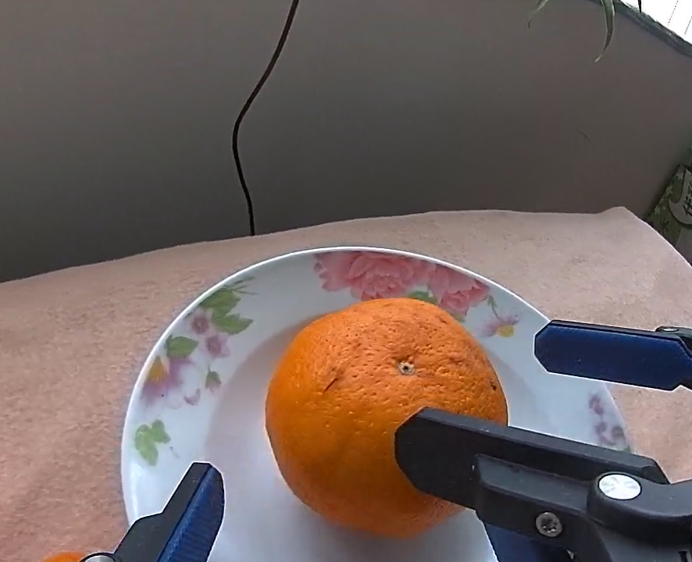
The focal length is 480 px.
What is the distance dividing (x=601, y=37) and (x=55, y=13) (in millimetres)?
503

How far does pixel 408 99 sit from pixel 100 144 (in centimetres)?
25.2

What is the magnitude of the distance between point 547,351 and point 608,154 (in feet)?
1.745

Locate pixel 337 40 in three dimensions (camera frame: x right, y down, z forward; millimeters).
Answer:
(-7, -185, 335)

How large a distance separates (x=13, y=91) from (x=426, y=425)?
32.9cm

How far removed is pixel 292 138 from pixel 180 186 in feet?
0.318

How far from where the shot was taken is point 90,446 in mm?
149

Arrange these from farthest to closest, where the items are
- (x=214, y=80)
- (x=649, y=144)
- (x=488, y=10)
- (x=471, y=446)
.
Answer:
(x=649, y=144), (x=488, y=10), (x=214, y=80), (x=471, y=446)

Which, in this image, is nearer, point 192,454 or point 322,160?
point 192,454

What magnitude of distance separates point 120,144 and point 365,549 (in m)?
0.309

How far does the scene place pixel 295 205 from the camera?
42.1 centimetres

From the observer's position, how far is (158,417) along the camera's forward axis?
136mm

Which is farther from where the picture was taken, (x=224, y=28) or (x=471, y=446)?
(x=224, y=28)

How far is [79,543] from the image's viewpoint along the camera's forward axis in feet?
0.399

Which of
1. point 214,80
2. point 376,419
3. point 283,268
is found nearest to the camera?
point 376,419

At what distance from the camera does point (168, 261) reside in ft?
0.756

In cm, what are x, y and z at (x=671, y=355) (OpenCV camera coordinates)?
(10.4, 2.0, 12.7)

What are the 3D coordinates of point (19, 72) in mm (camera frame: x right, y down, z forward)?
(-214, -147, 243)

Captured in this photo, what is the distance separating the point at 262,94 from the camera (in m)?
0.339

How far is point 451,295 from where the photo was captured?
8.10 inches

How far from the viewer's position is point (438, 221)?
0.973ft

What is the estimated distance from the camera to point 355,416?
11.4 cm

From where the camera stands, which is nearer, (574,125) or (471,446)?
(471,446)
